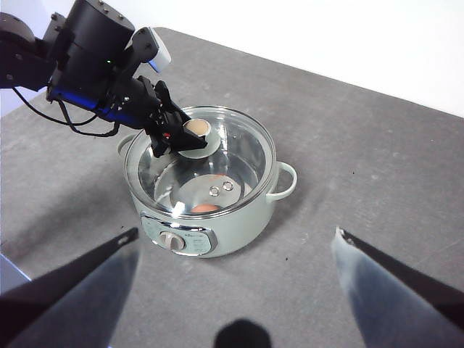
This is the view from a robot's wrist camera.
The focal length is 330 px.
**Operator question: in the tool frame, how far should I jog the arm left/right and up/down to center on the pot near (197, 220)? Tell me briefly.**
Shift 5.4 cm left and 15.0 cm down.

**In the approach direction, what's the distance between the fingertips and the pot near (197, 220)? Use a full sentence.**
Along where the gripper points, the separation between its tips and the pot near (197, 220) is 27.7 cm.

